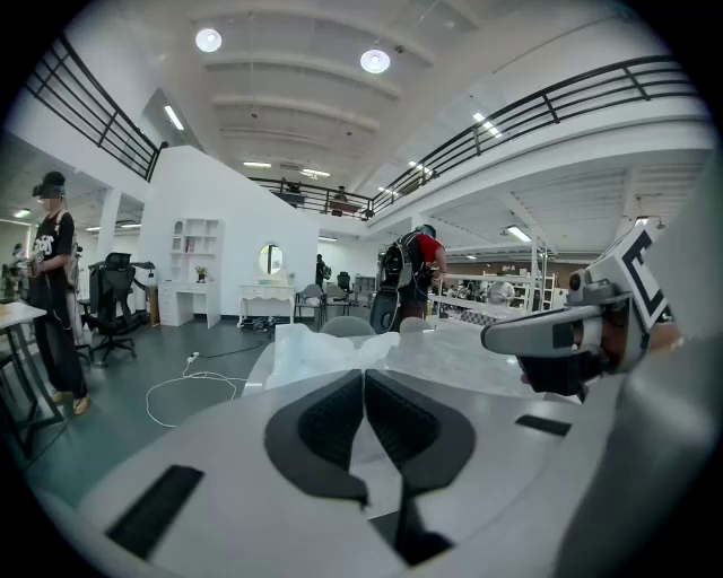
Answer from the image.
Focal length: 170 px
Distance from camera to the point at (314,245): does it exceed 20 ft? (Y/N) N.
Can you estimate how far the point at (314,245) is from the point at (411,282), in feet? They're about 8.8 ft apart.
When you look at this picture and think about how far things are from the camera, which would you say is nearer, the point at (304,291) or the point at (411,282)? The point at (411,282) is nearer.
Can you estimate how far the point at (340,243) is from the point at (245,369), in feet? 17.7 ft
